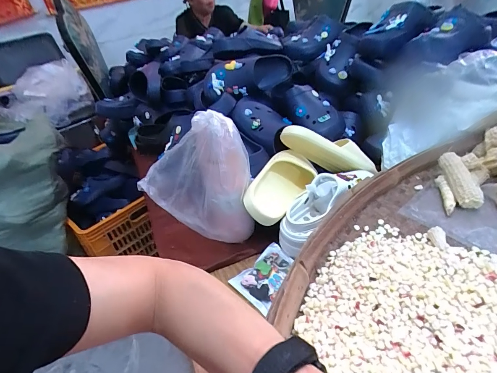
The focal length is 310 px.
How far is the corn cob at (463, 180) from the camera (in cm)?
54.4
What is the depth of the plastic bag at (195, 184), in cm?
55.1
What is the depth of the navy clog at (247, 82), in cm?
88.5
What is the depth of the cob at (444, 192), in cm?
55.8
